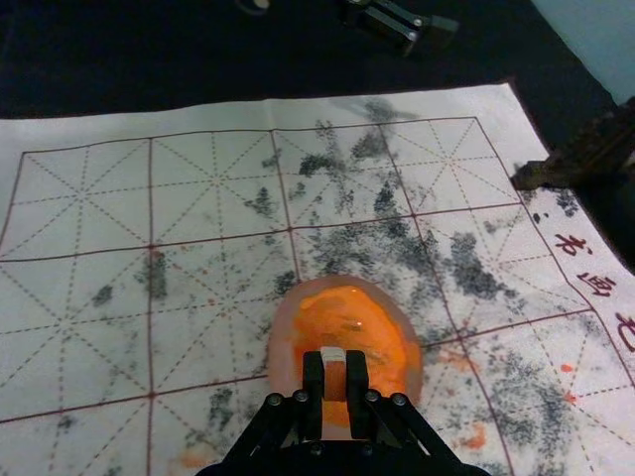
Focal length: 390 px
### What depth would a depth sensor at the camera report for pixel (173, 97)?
34.3 centimetres

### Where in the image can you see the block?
(334, 379)

